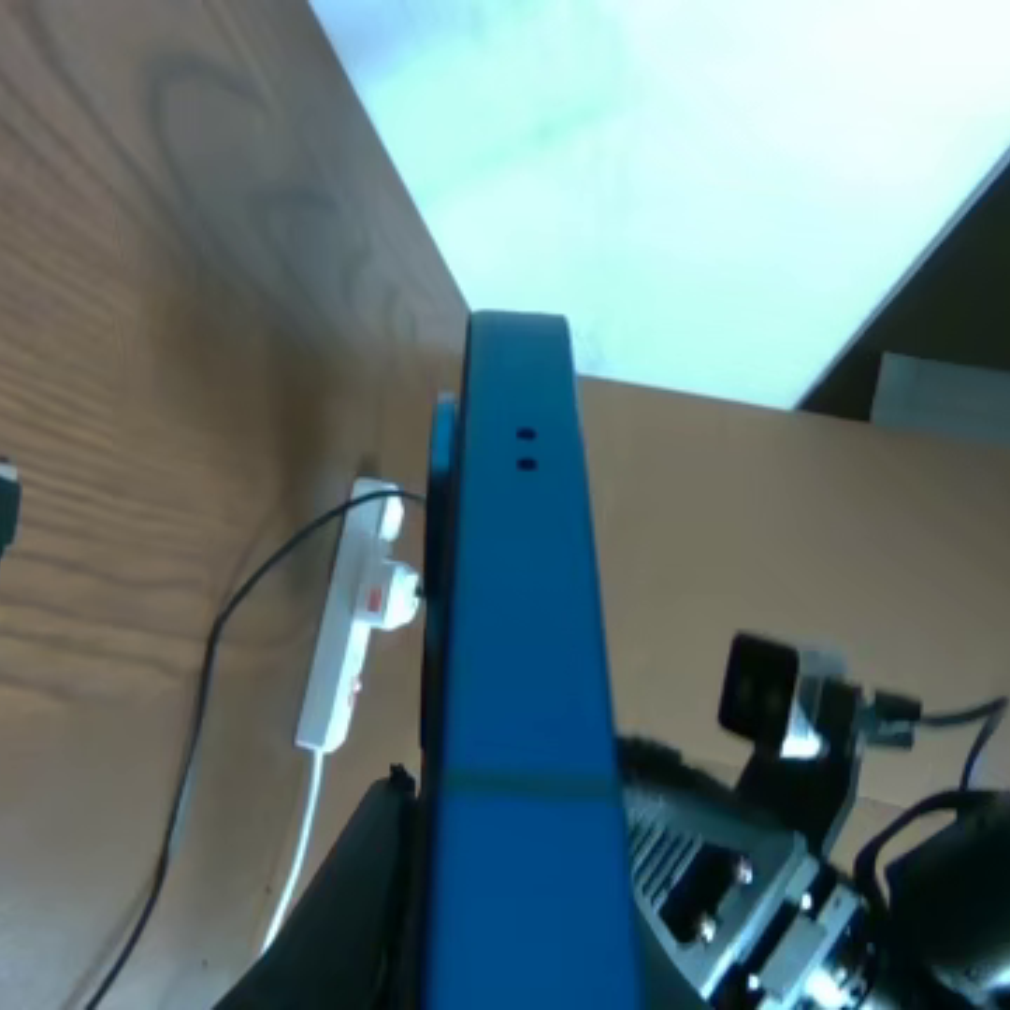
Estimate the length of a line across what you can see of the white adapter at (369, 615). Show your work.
Physical span ≈ 19.3 cm
Edges: (342, 741), (395, 497)
Span in pixels = √((395 - 342)² + (741 - 497)²) = 250 px
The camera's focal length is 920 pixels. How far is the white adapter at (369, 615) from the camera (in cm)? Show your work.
Depth = focal length × physical span / span in pixels = 920 × 19.3 / 250 = 71.0 cm
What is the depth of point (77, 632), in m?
0.373
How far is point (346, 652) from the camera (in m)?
0.670
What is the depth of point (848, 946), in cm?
32.9
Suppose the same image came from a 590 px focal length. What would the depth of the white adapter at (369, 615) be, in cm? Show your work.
Depth = focal length × physical span / span in pixels = 590 × 19.3 / 250 = 45.5 cm
